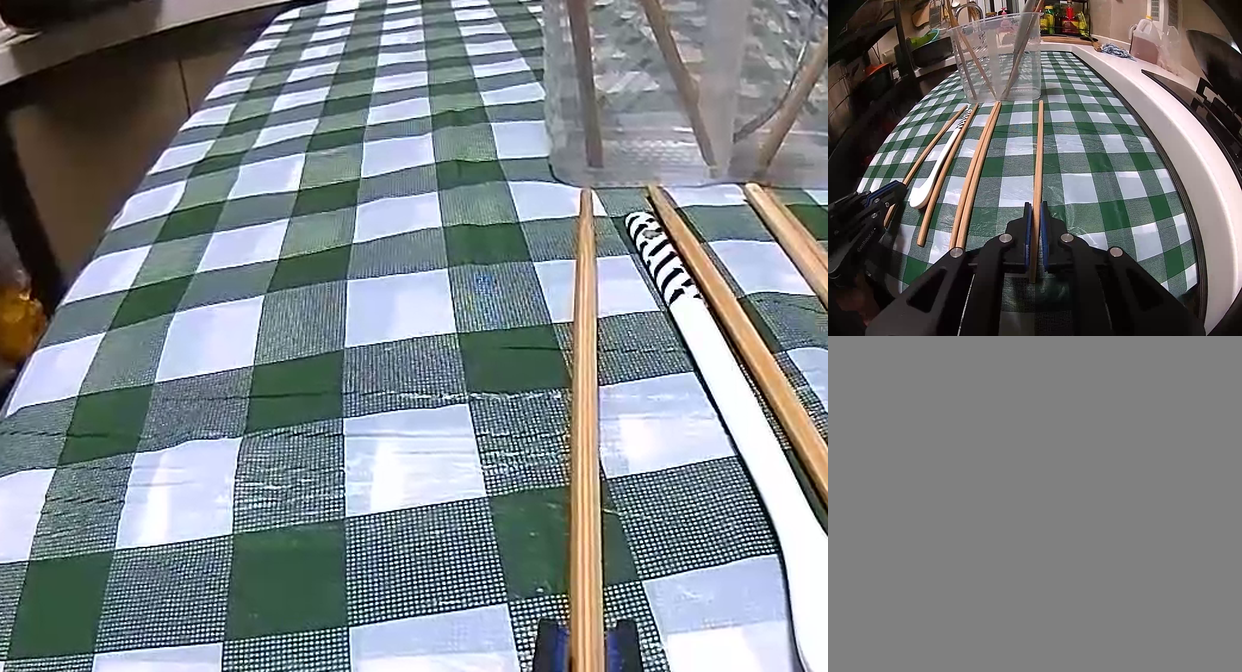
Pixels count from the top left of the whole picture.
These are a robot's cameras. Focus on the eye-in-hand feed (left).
**What's the as-the-crow-flies distance from the lone chopstick near (821,460) to the checked tablecloth near (304,423)? Use a full sentence.**
As the crow flies, the lone chopstick near (821,460) to the checked tablecloth near (304,423) is 0.124 m.

**How far is the white spoon near (778,504) from where the picture was taken? Use a full sentence.**
In camera coordinates, the white spoon near (778,504) has a depth of 0.133 m.

**Need depth of the point at (777,551) from the camera. Use a full sentence.**
From where the picture was taken, the point at (777,551) is about 0.130 m away.

**am i right that the point at (169,185) is further from camera than the lone chopstick near (821,460)
Write 1 for yes and 0 for no.**
1

**Please determine how far apart the point at (280,217) and the white spoon near (778,504) are. Use a full sentence.**
In the real scene, the point at (280,217) and the white spoon near (778,504) are separated by 0.212 m, point to point.

**Ranking the checked tablecloth near (304,423) and the point at (280,217) by distance from the camera, which comes out farther? Use a full sentence.**
Comparing the checked tablecloth near (304,423) with the point at (280,217), the object at greater depth is the point at (280,217).

